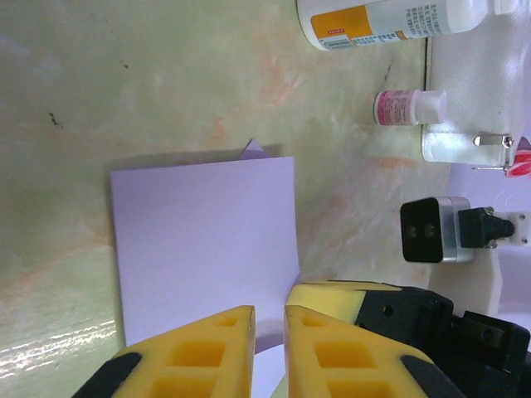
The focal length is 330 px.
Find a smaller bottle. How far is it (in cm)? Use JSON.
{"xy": [401, 107], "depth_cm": 26.1}
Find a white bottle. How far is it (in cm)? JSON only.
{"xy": [334, 24], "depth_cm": 17.0}
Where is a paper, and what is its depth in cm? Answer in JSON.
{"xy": [205, 231], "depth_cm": 15.0}
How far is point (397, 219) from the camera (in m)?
0.38
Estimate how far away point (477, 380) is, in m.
0.14
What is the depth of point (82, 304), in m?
0.11
